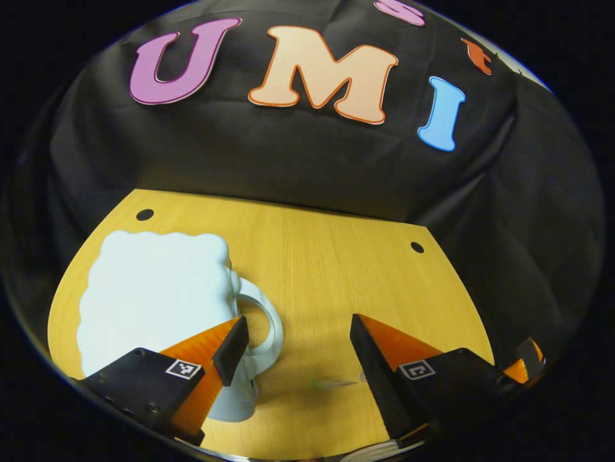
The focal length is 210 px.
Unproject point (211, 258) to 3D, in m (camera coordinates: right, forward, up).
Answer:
(-0.118, 0.231, -0.038)

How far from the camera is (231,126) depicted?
434 millimetres

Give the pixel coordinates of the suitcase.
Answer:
(148, 294)

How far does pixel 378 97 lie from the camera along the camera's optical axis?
403 mm

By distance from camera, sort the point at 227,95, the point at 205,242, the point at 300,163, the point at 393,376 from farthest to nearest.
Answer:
1. the point at 300,163
2. the point at 227,95
3. the point at 205,242
4. the point at 393,376

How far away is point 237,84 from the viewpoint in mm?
350

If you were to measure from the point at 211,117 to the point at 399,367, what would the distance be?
1.957 feet

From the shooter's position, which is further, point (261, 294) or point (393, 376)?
point (261, 294)

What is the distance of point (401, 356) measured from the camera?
81mm

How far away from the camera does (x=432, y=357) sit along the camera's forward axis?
0.225 ft

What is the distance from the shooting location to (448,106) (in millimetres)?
393

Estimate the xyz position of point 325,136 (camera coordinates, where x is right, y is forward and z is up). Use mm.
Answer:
(47, 479, 278)

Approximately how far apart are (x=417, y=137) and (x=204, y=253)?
0.608m

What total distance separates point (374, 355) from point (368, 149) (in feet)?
1.802

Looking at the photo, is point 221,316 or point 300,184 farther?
point 300,184

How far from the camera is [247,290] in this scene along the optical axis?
25.4 cm

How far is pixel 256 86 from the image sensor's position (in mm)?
362

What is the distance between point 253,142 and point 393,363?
0.554m
